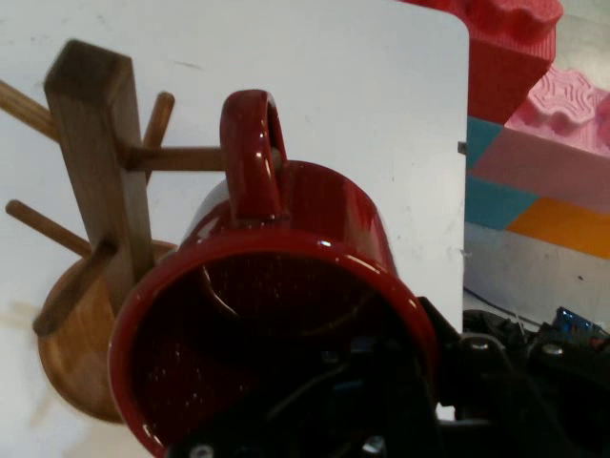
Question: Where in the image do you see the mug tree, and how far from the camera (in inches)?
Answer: (96, 172), 9.0in

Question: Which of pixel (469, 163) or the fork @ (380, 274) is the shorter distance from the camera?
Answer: I don't see a fork.

